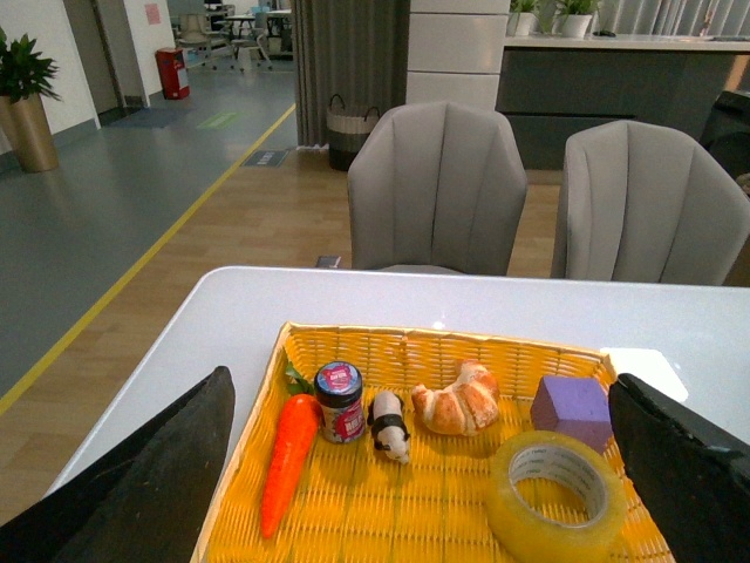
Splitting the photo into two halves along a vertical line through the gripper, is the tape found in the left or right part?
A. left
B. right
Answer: B. right
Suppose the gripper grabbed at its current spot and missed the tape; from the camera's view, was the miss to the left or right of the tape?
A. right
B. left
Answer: B. left
